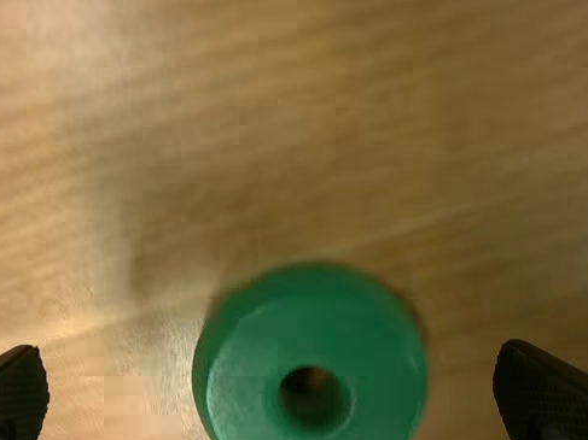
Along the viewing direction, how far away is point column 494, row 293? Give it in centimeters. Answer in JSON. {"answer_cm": 13.0}
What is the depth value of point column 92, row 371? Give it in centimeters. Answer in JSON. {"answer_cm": 12.9}
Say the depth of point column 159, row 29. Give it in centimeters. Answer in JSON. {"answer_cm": 11.2}
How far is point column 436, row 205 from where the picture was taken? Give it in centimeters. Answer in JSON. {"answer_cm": 12.4}
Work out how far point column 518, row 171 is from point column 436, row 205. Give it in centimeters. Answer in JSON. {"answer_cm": 2.2}
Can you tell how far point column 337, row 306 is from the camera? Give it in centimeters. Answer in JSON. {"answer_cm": 10.9}
